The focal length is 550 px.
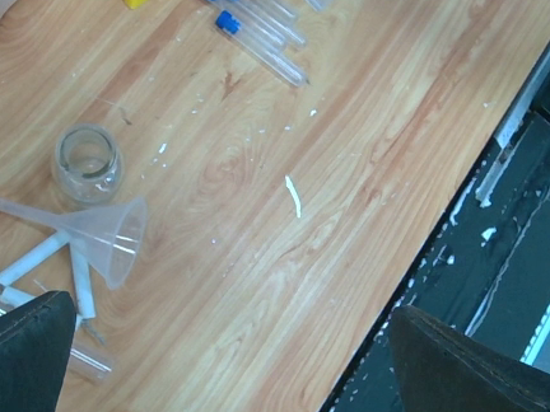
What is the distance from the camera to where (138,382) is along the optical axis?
1.211 ft

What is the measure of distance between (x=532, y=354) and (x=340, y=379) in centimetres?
17.2

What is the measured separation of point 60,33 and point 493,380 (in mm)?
396

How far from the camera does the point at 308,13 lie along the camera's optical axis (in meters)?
0.467

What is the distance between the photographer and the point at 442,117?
488mm

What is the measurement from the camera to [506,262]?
18.79 inches

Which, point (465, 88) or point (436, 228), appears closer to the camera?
point (436, 228)

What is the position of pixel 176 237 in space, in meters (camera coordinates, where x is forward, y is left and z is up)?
(0.397, 0.073, -0.023)

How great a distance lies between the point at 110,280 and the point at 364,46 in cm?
28.5

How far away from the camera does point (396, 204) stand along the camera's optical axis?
1.503ft

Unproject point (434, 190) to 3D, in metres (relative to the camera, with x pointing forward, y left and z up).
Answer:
(0.472, -0.132, 0.013)

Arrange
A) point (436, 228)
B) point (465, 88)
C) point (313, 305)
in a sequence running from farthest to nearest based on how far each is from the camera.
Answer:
point (465, 88) → point (436, 228) → point (313, 305)

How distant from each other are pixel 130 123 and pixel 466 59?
0.992 feet

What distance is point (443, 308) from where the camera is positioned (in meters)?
0.452

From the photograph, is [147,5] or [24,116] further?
[147,5]

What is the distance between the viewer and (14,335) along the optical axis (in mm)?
106

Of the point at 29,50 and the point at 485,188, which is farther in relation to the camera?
the point at 485,188

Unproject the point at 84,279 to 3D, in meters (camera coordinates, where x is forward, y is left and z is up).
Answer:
(0.364, 0.130, -0.050)

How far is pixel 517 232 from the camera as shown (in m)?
0.488

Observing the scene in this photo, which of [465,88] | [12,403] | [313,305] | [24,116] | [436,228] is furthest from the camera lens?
[465,88]

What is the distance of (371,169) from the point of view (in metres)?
0.457

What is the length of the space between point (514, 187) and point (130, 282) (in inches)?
13.34

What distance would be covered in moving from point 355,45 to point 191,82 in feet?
0.480
